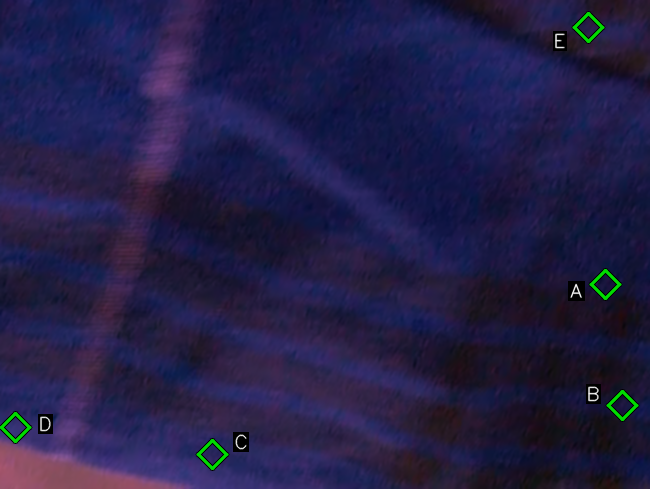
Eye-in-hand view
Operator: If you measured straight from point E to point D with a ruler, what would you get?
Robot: 9.6 centimeters
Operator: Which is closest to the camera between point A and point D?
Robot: point D
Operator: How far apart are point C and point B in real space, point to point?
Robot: 6.6 centimeters
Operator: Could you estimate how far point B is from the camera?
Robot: 13.2 centimeters
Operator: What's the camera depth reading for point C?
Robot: 11.5 centimeters
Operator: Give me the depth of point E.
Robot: 11.7 centimeters
